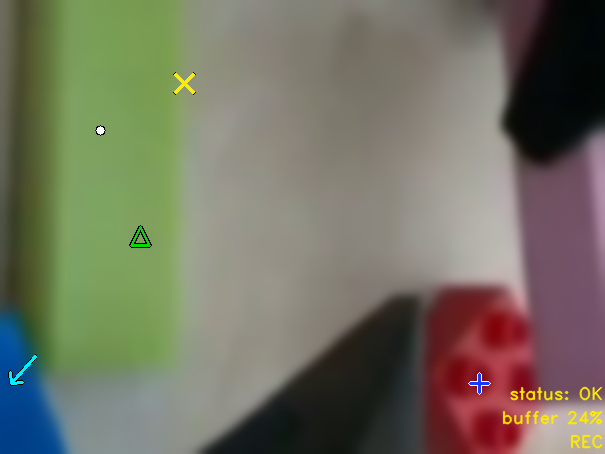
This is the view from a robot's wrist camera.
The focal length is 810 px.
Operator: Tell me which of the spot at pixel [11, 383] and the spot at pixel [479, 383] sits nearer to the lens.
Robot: The spot at pixel [11, 383] is closer.
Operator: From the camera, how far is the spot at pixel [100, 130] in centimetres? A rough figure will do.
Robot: 13 centimetres.
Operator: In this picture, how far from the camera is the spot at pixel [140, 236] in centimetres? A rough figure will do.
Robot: 14 centimetres or so.
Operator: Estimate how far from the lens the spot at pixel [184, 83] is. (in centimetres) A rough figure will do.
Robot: Close to 16 centimetres.
